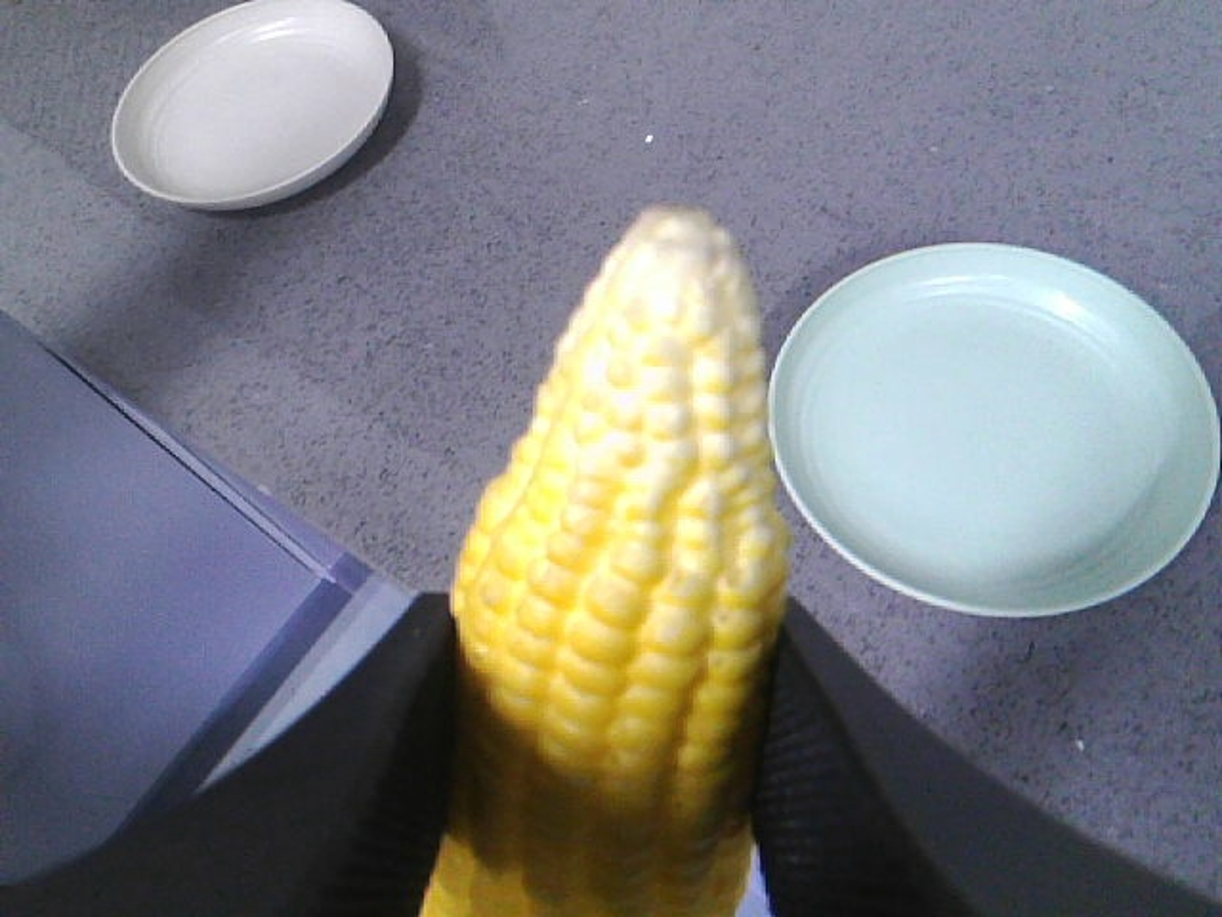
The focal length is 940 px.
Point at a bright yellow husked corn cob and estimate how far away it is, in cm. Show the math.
Pixel: (621, 581)
Opposite edges: (462, 553), (783, 584)
Span in the image = sqrt((783 - 462)**2 + (584 - 553)**2) = 322 px
True span ~ 3.7 cm
Distance from the camera = focal length * true span / span in the image = 940 * 3.7 / 322 = 10.8 cm
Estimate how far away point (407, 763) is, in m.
0.09
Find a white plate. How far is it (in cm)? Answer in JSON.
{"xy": [995, 425], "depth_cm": 45.8}
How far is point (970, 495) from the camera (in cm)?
44.2
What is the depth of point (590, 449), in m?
0.10
